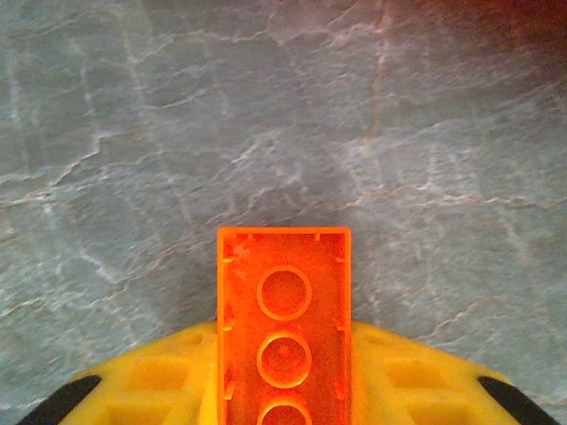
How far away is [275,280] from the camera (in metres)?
0.086

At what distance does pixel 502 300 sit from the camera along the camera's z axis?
3.74 inches

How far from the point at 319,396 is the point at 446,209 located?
0.197 ft

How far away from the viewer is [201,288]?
9.6 cm

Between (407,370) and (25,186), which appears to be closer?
(407,370)

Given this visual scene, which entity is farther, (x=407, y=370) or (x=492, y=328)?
(x=492, y=328)

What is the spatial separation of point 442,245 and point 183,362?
7.2 cm

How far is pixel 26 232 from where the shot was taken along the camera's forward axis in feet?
0.319

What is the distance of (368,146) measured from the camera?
0.319 ft

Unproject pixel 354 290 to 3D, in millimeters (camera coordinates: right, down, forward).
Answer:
(19, 22, 96)

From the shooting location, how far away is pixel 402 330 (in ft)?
0.312

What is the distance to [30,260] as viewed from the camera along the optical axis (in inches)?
3.81

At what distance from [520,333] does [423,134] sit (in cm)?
6.1

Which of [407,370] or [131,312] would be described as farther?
[131,312]

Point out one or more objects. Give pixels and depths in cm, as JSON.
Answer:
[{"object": "orange brick", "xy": [283, 319], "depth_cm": 8.3}]

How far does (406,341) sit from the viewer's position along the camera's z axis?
0.255 feet

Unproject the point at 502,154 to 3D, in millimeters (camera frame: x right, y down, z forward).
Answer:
(61, -16, 97)
